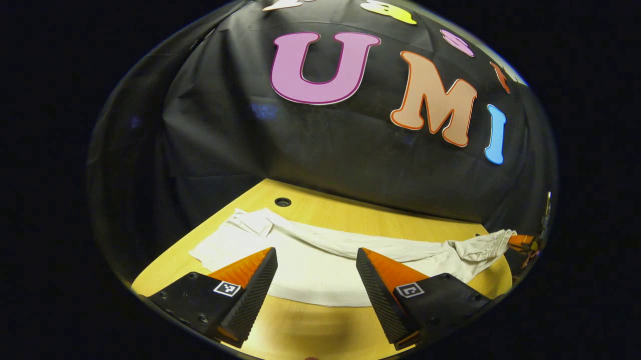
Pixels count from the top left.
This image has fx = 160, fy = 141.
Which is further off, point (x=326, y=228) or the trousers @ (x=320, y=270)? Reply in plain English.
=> Between point (x=326, y=228) and the trousers @ (x=320, y=270), the one lying at greater depth is point (x=326, y=228).
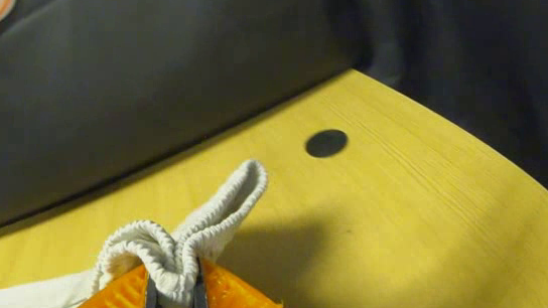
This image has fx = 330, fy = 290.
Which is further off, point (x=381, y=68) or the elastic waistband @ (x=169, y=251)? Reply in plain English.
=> Between point (x=381, y=68) and the elastic waistband @ (x=169, y=251), the one lying at greater depth is point (x=381, y=68).
